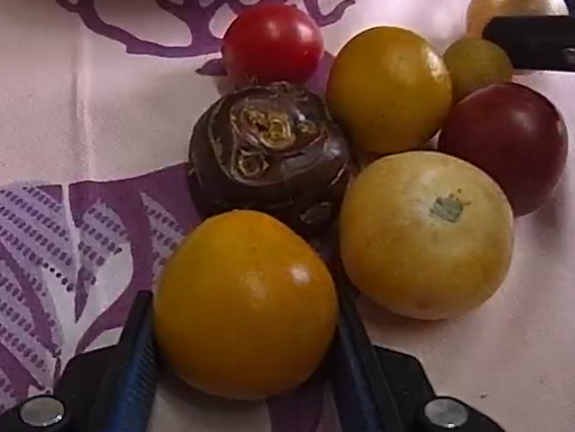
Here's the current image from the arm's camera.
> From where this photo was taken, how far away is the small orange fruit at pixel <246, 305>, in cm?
Somewhere near 9.8 centimeters.
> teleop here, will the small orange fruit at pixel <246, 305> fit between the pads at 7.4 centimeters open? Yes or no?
Yes
